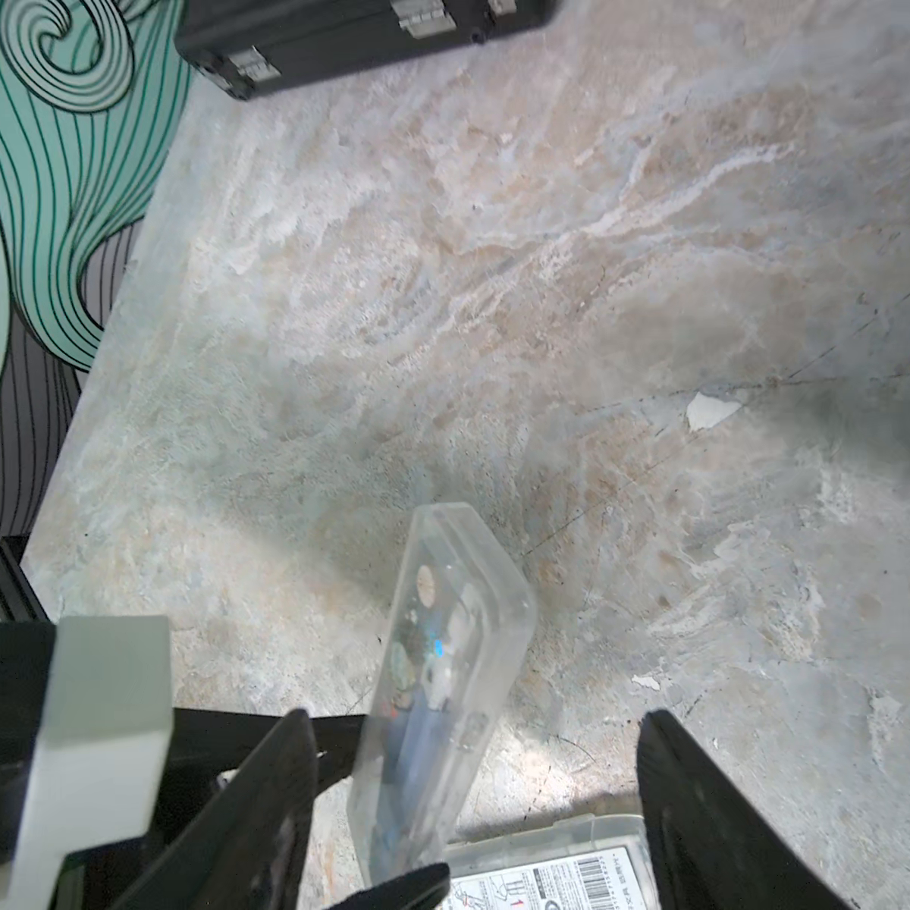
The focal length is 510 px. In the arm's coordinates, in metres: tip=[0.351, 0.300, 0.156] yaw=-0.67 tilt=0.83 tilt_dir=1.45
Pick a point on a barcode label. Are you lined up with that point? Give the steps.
Barcode label: at (593, 877)
Spot straight below the gripper: (636, 645)
Gap right in the picture ≈ -0.021 m
Gap up in the picture ≈ -0.084 m
Picture right, in the arm's axes = (cos(yaw), sin(yaw)) = (cos(-0.67), sin(-0.67)) = (0.784, -0.621)
Picture up, in the arm's axes = (-sin(yaw), cos(yaw)) = (0.621, 0.784)
Move = gap right * picture right + gap up * picture up = -0.021 * (0.784, -0.621) + (-0.084) * (0.621, 0.784) = (-0.069, -0.053) m
Goal = tip + move = (0.351, 0.300) + (-0.069, -0.053) = (0.282, 0.247) m
Distance to move = sqrt((-0.069)^2 + (-0.053)^2) = 0.087 m
Lined up (within 0.02 m)? 0.087 >= 0.02, so no
